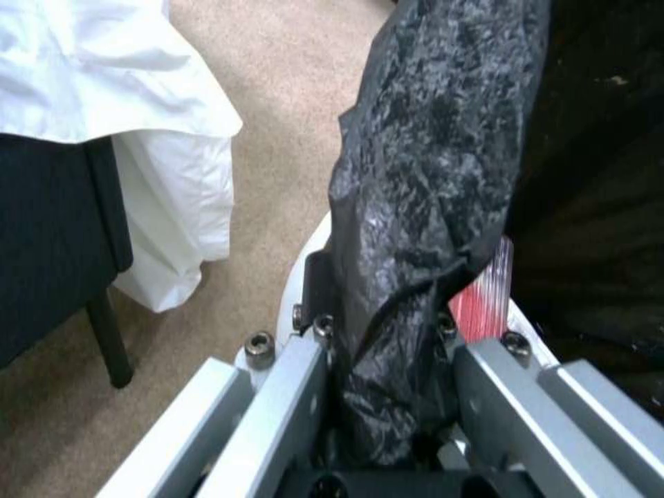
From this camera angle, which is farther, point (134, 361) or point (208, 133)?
point (134, 361)

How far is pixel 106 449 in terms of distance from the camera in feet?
1.351

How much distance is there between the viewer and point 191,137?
0.893 feet

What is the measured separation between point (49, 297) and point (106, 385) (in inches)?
8.48

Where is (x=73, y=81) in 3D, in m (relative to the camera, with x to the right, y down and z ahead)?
(-0.146, -0.071, 0.191)

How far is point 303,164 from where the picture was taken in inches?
30.76

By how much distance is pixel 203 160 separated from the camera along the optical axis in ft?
1.006

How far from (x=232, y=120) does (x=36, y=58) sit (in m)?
0.121

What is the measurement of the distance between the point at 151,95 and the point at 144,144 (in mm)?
59

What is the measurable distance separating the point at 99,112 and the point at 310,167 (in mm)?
581

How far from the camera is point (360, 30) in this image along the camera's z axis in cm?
124.0

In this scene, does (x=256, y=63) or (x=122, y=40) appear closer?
(x=122, y=40)

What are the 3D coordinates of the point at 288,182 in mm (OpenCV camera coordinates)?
(-95, -107, 735)

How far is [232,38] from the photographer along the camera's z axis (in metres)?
0.970

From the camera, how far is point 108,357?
0.408 m

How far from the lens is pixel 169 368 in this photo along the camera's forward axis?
0.480 metres

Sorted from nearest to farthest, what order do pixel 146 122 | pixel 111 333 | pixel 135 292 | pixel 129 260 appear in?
pixel 146 122 < pixel 129 260 < pixel 111 333 < pixel 135 292

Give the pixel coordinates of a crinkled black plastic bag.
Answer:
[429, 208]
